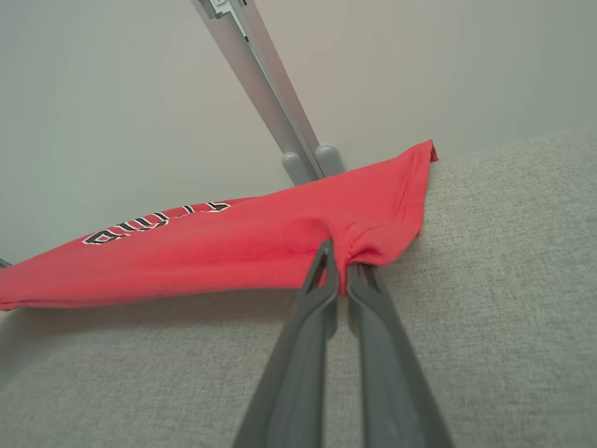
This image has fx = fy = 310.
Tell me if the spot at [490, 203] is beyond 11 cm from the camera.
Yes.
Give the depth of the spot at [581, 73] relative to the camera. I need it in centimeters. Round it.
39 cm.
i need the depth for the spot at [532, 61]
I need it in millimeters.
393 mm.
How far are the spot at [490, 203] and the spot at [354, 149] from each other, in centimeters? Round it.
39 cm.
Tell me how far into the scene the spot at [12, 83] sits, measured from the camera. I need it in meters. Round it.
0.55 m.
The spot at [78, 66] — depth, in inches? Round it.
20 in.
